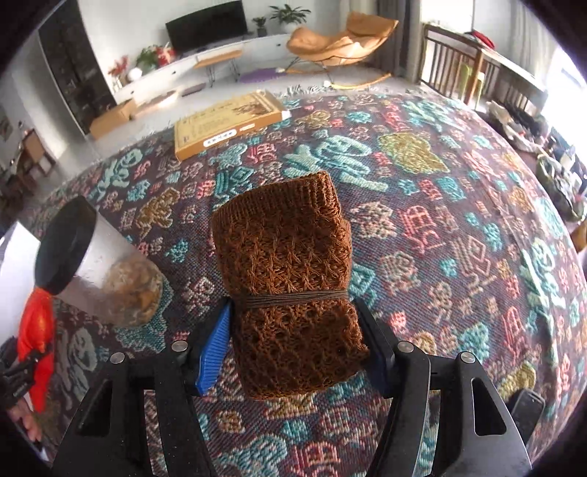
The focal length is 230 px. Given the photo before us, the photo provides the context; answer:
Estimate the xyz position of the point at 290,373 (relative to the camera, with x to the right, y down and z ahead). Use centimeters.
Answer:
(0.0, 5.4, 8.3)

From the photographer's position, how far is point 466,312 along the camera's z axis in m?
0.155

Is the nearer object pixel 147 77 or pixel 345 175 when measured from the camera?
pixel 345 175

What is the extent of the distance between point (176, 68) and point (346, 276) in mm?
2895

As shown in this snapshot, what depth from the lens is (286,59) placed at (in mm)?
1925

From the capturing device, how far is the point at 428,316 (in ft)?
0.521

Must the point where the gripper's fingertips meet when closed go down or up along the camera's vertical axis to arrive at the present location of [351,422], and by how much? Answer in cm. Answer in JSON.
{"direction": "down", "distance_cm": 9.8}

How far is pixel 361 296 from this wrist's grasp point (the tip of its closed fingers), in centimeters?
7.5

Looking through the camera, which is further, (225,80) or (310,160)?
(225,80)

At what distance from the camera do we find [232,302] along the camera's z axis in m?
0.105

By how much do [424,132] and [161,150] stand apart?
45.5 centimetres

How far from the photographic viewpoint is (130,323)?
177 millimetres

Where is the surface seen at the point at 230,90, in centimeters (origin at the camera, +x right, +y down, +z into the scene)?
(-56.1, -142.5, 171.8)

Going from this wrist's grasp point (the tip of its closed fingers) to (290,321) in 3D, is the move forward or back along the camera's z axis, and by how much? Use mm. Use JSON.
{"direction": "back", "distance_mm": 37}

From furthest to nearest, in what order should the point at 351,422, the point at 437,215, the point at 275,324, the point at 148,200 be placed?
the point at 148,200 → the point at 437,215 → the point at 351,422 → the point at 275,324

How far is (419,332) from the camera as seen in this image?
152 millimetres

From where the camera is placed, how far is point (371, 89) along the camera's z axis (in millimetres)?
388

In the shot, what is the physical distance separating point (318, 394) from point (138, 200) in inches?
12.83

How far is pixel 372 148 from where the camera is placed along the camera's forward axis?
272 mm

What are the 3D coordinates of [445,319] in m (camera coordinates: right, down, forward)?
(0.135, 0.067, 0.155)

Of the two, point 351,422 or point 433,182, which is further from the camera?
point 433,182

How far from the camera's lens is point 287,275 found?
0.098 meters

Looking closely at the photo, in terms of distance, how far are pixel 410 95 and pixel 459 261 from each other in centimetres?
40.4

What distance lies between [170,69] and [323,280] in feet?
9.565

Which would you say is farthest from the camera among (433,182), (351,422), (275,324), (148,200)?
(148,200)

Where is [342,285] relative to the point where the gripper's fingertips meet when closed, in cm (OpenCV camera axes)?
(2.2, -1.8, -3.2)

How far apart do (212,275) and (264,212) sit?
12.4 centimetres
